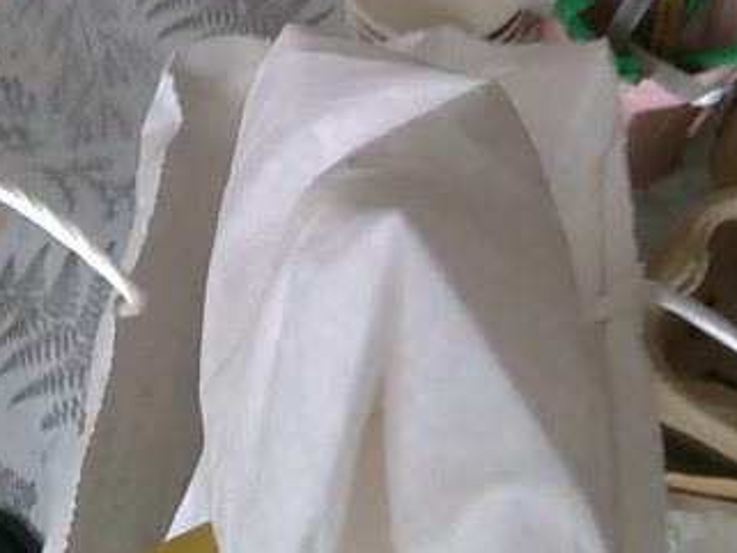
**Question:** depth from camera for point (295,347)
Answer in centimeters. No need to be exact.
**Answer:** approx. 7 cm

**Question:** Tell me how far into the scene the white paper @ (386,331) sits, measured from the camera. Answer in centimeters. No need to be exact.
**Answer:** approx. 6 cm

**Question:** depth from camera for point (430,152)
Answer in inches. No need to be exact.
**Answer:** approx. 3 in

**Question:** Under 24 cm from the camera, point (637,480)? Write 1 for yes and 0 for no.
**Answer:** 1

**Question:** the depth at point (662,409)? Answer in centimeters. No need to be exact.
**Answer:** approx. 37 cm

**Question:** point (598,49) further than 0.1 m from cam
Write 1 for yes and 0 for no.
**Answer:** 1

